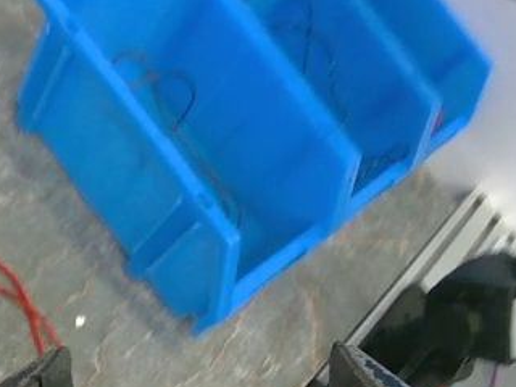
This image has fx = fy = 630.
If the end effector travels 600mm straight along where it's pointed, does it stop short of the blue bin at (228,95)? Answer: No
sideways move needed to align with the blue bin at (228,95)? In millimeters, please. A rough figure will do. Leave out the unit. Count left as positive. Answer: -20
